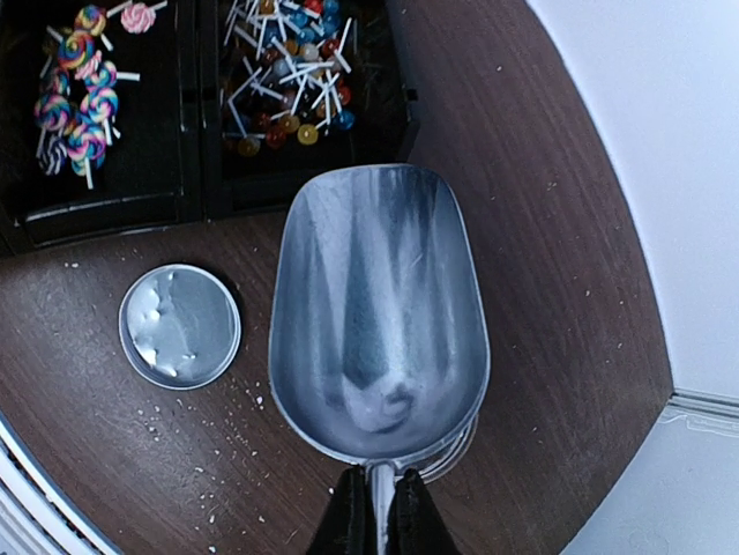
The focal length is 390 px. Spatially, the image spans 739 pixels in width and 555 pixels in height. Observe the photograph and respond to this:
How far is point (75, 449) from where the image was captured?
0.701 ft

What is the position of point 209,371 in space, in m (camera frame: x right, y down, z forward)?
(-0.119, 0.069, 0.258)

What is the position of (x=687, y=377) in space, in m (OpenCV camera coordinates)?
(0.566, 0.185, 0.537)

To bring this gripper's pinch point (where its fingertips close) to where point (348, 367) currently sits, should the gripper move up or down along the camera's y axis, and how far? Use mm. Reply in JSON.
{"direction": "up", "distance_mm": 28}

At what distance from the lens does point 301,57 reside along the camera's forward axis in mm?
248

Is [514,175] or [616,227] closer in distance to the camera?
[514,175]

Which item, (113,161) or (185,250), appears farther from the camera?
(185,250)

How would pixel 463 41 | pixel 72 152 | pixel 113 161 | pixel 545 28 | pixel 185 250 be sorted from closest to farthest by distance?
pixel 72 152
pixel 113 161
pixel 185 250
pixel 463 41
pixel 545 28

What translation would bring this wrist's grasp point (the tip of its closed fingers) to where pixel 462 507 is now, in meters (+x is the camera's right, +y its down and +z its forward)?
(0.089, 0.186, 0.259)

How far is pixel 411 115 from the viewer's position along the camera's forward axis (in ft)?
0.709

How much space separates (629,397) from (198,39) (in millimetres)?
640

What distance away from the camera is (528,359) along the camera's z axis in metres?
0.384

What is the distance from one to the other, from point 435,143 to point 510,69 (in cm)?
15.7

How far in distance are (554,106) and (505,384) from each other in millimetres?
330

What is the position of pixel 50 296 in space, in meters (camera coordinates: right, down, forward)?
(-0.232, 0.015, 0.212)

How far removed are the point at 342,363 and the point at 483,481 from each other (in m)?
0.336

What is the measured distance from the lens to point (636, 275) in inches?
18.94

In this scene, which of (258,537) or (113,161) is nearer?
(113,161)

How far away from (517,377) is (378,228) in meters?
0.312

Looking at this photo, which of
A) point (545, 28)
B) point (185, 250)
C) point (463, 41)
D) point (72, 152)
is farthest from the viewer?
point (545, 28)

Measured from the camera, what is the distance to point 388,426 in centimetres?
9.9

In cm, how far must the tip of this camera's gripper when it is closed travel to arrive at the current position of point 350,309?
5.4

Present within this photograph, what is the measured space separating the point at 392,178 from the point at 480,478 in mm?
349

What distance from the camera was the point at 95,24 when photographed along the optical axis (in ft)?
0.574

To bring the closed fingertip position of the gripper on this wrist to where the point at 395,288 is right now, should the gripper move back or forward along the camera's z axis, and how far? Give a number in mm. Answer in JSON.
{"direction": "forward", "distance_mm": 33}

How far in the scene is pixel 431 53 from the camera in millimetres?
341

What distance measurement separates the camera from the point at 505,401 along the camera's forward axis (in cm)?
37.1
